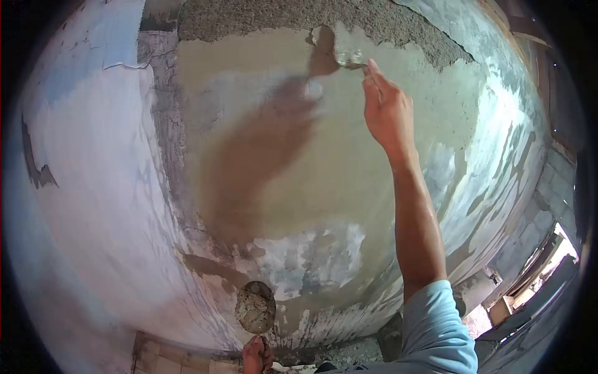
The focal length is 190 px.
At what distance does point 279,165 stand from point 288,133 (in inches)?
3.07

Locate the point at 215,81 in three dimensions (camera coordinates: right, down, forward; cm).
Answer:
(-15.9, -22.0, 29.9)

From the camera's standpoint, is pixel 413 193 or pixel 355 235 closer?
pixel 413 193

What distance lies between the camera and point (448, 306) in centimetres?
18.6

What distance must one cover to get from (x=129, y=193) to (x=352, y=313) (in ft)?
4.238

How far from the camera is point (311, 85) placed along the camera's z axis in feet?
1.100

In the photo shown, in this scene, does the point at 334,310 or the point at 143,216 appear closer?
the point at 143,216

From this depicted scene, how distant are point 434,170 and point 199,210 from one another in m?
0.708

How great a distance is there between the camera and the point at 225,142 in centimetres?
37.6

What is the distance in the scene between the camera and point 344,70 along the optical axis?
1.057ft

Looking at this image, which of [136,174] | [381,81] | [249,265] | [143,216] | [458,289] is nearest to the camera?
[381,81]

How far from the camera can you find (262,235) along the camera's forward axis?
21.42 inches

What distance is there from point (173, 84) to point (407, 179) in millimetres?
460

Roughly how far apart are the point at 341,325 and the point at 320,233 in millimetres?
1013

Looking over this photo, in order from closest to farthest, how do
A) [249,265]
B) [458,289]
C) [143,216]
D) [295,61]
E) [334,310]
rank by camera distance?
1. [295,61]
2. [143,216]
3. [249,265]
4. [334,310]
5. [458,289]

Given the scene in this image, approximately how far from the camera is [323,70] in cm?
31.9

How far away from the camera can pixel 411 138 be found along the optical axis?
24.8 cm

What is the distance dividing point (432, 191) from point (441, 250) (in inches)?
15.18

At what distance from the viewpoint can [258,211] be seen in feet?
1.622

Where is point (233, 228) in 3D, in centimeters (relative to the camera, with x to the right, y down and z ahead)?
(-17.9, 9.6, 51.6)

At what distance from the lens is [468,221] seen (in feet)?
2.379

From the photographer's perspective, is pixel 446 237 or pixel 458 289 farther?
pixel 458 289

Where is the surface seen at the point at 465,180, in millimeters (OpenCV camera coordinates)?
(686, -56, 552)
